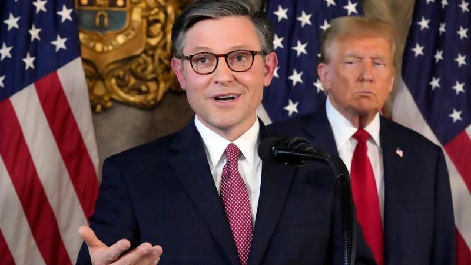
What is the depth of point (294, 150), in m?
1.716
